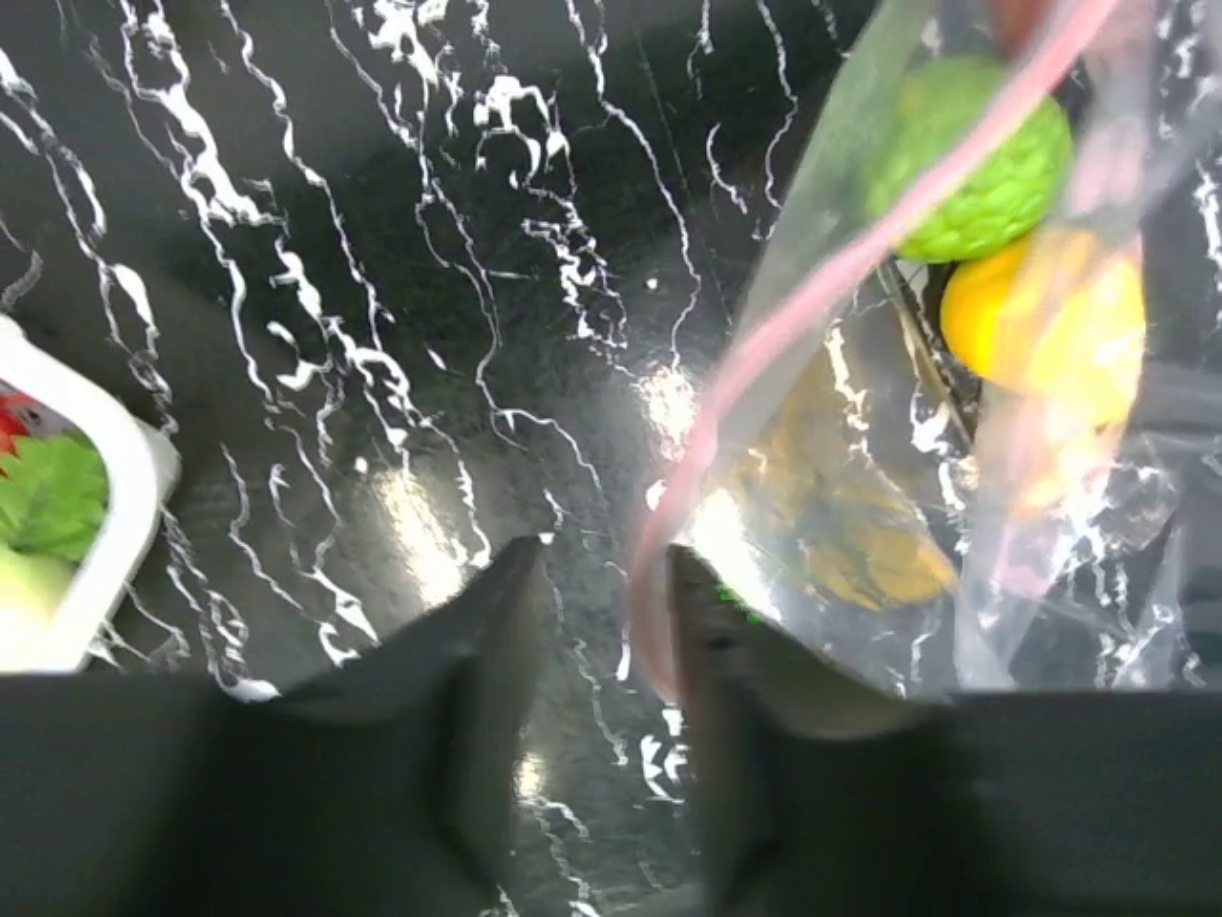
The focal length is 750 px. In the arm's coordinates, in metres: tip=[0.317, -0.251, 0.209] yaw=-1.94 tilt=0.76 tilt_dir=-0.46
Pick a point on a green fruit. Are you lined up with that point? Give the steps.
Green fruit: pixel (1007, 195)
Where the gripper would land if lowered vertically: (575, 460)
Error right in the image ≈ 0.152 m
Error up in the image ≈ 0.104 m
Image right, in the arm's axes = (cos(yaw), sin(yaw)) = (cos(-1.94), sin(-1.94)) = (-0.361, -0.933)
Image up, in the arm's axes = (-sin(yaw), cos(yaw)) = (0.933, -0.361)
Move = error right · image right + error up · image up = 0.152 · (-0.361, -0.933) + 0.104 · (0.933, -0.361) = (0.042, -0.179) m
Goal = tip + move = (0.317, -0.251) + (0.042, -0.179) = (0.359, -0.430) m
Distance to move = √(0.042² + (-0.179)²) = 0.184 m
Lined up (within 0.02 m)? 0.184 ≥ 0.02, so no
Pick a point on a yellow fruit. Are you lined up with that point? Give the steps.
Yellow fruit: pixel (1041, 316)
Where the gripper would land if lowered vertically: (575, 460)
Error right in the image ≈ 0.183 m
Error up in the image ≈ 0.063 m
Image right, in the arm's axes = (cos(yaw), sin(yaw)) = (cos(-1.94), sin(-1.94)) = (-0.361, -0.933)
Image up, in the arm's axes = (-sin(yaw), cos(yaw)) = (0.933, -0.361)
Move = error right · image right + error up · image up = 0.183 · (-0.361, -0.933) + 0.063 · (0.933, -0.361) = (-0.007, -0.193) m
Goal = tip + move = (0.317, -0.251) + (-0.007, -0.193) = (0.310, -0.444) m
Distance to move = √((-0.007)² + (-0.193)²) = 0.193 m
Lined up (within 0.02 m)? 0.193 ≥ 0.02, so no
